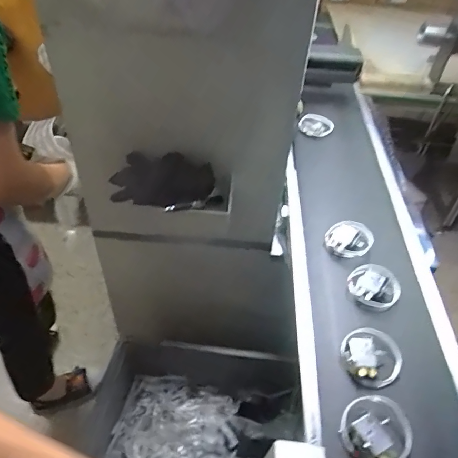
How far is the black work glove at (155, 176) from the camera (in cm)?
66.0
